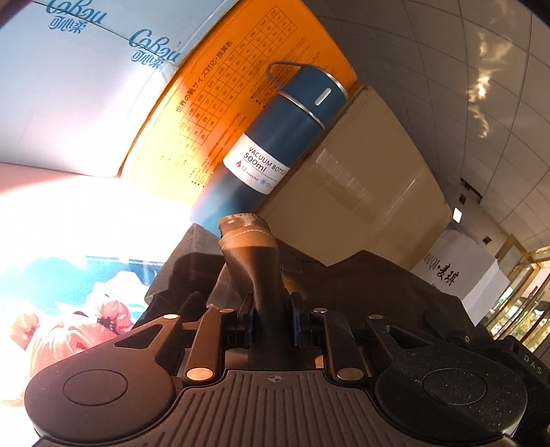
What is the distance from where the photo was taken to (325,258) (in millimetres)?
450

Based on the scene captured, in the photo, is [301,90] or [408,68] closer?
[301,90]

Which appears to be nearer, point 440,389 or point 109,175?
point 440,389

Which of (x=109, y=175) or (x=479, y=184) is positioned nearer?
(x=109, y=175)

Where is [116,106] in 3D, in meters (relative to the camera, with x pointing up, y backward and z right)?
(0.119, -0.179, -0.146)

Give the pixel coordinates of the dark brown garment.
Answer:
(361,285)

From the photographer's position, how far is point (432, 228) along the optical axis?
49.8 cm

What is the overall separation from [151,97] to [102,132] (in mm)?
58

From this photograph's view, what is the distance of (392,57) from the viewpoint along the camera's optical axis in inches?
94.21

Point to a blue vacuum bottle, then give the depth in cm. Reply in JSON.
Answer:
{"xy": [271, 144], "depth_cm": 24.6}

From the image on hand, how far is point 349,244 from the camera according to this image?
444 millimetres

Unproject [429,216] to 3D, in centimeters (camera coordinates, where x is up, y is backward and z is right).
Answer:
(4.3, -47.1, 32.1)

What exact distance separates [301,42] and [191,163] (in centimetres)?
19.3

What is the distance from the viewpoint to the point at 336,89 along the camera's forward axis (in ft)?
0.723

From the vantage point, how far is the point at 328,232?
0.414m

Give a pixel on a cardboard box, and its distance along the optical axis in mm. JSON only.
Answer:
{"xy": [361, 192], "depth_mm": 382}

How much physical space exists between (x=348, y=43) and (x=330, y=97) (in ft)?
12.405

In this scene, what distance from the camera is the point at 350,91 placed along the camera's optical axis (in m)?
0.306

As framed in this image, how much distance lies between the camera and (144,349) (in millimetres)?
66

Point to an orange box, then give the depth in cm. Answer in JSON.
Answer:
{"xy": [220, 102], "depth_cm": 24.4}

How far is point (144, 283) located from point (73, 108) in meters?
0.163
